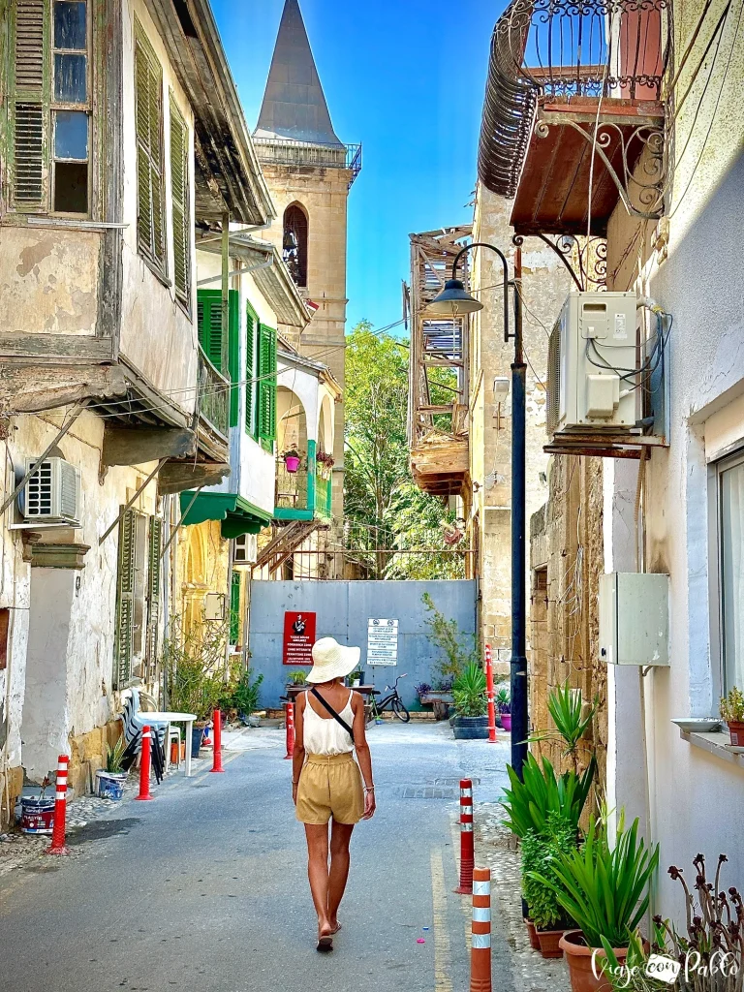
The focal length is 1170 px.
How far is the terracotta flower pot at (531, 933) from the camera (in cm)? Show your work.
Edge pixels: (528, 920), (536, 951)
True size ≈ 20.2 cm
Size in pixels = sqrt((536 - 528)^2 + (951 - 920)^2) = 32 px
Distance from the camera = focal length * true size / size in pixels = 1170 * 20.2 / 32 = 738.6 cm
